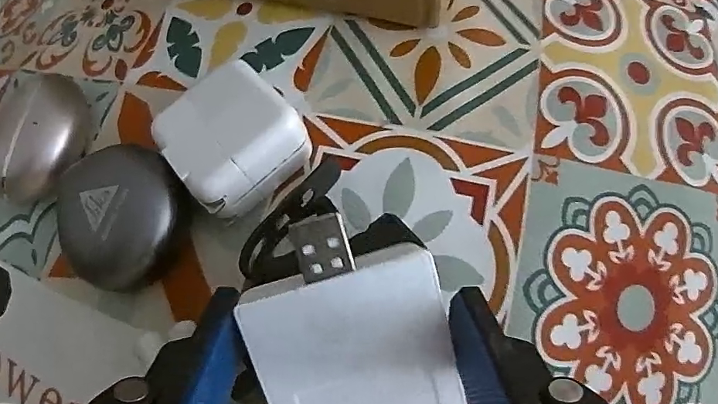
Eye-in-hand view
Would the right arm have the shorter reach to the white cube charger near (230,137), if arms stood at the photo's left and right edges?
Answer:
no
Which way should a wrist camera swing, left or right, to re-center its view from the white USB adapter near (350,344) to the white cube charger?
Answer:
left
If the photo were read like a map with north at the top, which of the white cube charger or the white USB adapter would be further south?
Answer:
the white USB adapter
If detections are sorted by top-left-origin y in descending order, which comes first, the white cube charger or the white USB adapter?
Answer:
the white USB adapter
